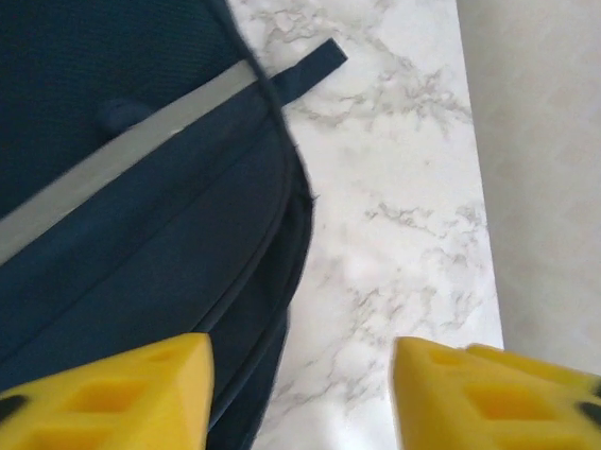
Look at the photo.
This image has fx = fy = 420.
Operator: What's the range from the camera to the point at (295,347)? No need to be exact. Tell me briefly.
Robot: Roughly 308 millimetres.
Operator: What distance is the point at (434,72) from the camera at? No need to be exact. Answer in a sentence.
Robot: The point at (434,72) sits about 460 millimetres away.
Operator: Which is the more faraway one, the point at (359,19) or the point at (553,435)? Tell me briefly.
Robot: The point at (359,19), I'd say.
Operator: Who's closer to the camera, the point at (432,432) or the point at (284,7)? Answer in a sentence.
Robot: The closer one is the point at (432,432).
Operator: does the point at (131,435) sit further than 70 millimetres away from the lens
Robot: Nope
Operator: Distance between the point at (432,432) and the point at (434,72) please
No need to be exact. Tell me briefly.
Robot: 458 millimetres
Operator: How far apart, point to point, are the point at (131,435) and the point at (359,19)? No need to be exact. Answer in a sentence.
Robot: That's roughly 413 millimetres.
